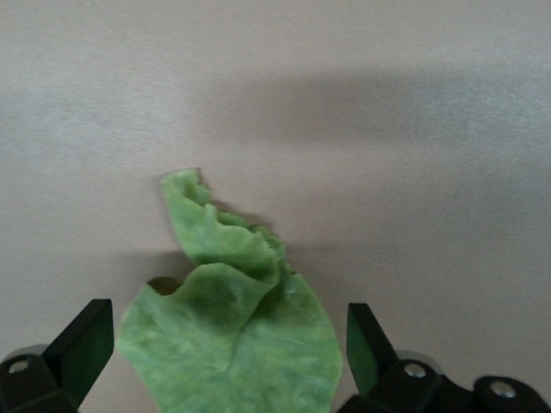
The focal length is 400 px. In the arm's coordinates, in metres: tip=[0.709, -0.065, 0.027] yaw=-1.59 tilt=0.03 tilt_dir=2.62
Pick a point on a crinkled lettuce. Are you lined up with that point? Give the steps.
Crinkled lettuce: pixel (237, 338)
Spot straight below the gripper: (232, 307)
Error right in the picture ~ 0.000 m
Error up in the picture ~ -0.024 m
Picture right, in the arm's axes = (cos(yaw), sin(yaw)) = (cos(-1.59), sin(-1.59)) = (-0.019, -1.000)
Picture up, in the arm's axes = (-sin(yaw), cos(yaw)) = (1.000, -0.019)
Move = error right * picture right + error up * picture up = 0.000 * (-0.019, -1.000) + (-0.024) * (1.000, -0.019) = (-0.024, 0.000) m
Target = tip + move = (0.709, -0.065) + (-0.024, 0.000) = (0.685, -0.065) m
Length of the move = sqrt((-0.024)**2 + 0.000**2) = 0.024 m
Lined up (within 0.02 m)? 0.024 >= 0.02, so no
